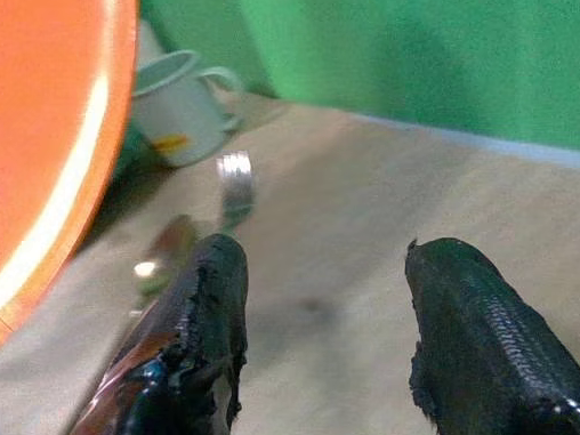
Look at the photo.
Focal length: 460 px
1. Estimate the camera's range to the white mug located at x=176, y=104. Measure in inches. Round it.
15 in.
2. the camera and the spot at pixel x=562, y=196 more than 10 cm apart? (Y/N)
Y.
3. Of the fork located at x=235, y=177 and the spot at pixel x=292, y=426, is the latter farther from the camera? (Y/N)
N.
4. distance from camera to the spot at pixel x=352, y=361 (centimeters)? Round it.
21 cm.
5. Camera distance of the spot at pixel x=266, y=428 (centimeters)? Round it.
20 cm.
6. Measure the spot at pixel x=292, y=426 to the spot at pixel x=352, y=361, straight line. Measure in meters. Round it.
0.04 m.
